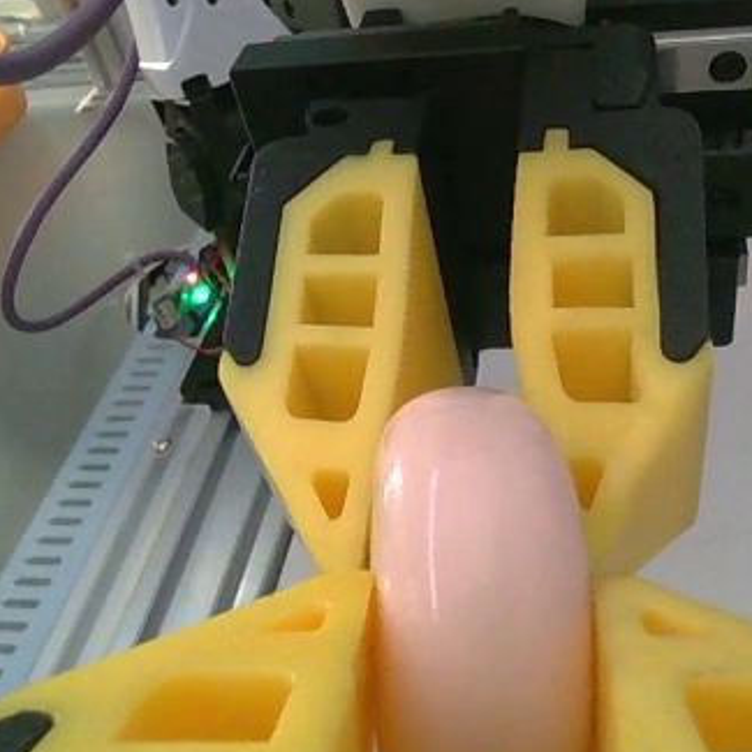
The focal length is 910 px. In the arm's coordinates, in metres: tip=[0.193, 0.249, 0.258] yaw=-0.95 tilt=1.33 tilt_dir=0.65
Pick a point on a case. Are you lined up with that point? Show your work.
Case: pixel (482, 630)
Going straight down, the gripper lands at: (484, 619)
Offset right in the picture ~ 0.001 m
Offset up in the picture ~ -0.009 m
Picture right, in the arm's axes = (cos(yaw), sin(yaw)) = (cos(-0.95), sin(-0.95)) = (0.582, -0.813)
Picture up, in the arm's axes = (-sin(yaw), cos(yaw)) = (0.813, 0.582)
Move = offset right * picture right + offset up * picture up = 0.001 * (0.582, -0.813) + (-0.009) * (0.813, 0.582) = (-0.007, -0.006) m
New position = tip + move = (0.193, 0.249) + (-0.007, -0.006) = (0.186, 0.243) m
Distance to move = sqrt((-0.007)**2 + (-0.006)**2) = 0.009 m
Lined up (within 0.02 m)? 0.009 < 0.02, so yes
